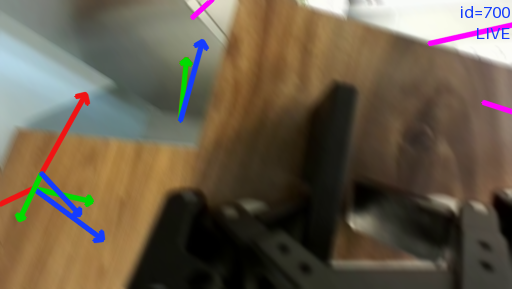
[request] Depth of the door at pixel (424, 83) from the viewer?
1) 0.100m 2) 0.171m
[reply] 2) 0.171m
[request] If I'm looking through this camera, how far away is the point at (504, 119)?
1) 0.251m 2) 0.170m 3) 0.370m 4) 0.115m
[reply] 2) 0.170m
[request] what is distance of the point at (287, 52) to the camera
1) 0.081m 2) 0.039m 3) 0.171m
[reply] 3) 0.171m
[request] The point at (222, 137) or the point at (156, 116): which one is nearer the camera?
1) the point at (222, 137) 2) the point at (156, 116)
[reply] 1) the point at (222, 137)
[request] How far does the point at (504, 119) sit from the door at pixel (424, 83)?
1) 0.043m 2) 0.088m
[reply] 1) 0.043m
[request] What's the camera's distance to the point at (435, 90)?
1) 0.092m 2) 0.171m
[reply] 2) 0.171m
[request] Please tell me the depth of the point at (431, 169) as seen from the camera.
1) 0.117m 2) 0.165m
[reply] 2) 0.165m
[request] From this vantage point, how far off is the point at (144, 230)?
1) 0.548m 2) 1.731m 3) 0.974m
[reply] 1) 0.548m
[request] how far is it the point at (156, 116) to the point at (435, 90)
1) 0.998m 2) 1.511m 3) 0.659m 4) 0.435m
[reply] 1) 0.998m
